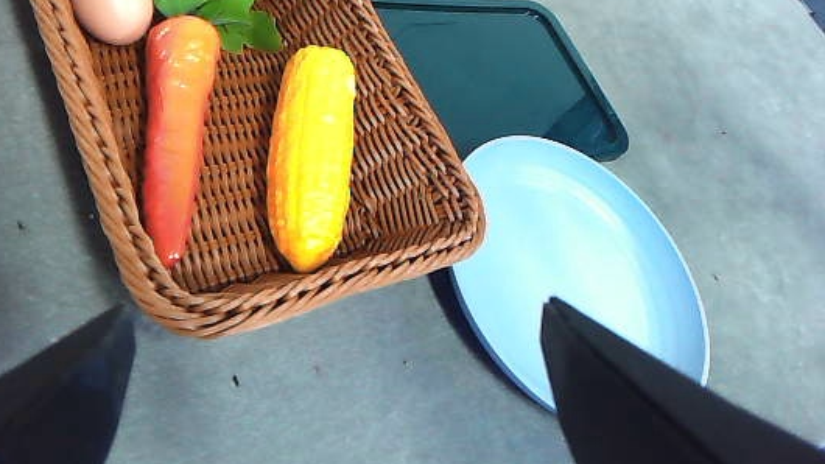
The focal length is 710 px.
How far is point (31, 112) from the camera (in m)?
0.370
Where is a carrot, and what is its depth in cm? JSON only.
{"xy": [176, 126], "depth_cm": 35.2}
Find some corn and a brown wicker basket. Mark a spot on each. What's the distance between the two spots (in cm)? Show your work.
Corn: pixel (310, 154), depth ≈ 36.3 cm
Brown wicker basket: pixel (441, 237), depth ≈ 36.3 cm
Gap across the image ≈ 8.0 cm
Depth gap = 36.3 - 36.3 = 0.0 cm
Straight-line distance = √(gap across the image² + depth gap²) = √(8.0² + 0.0²) = 8.0 cm
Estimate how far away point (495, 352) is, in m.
0.395
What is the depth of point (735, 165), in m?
0.654
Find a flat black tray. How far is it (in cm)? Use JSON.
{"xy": [500, 73], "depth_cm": 56.6}
